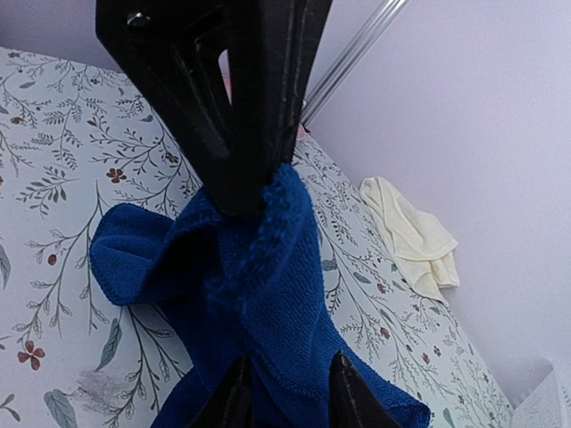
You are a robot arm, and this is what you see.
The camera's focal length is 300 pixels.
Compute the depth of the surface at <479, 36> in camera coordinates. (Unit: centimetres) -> approximately 43.6cm
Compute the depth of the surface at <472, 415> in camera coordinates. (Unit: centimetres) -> approximately 27.1cm
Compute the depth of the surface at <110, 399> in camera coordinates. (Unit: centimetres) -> approximately 11.6cm
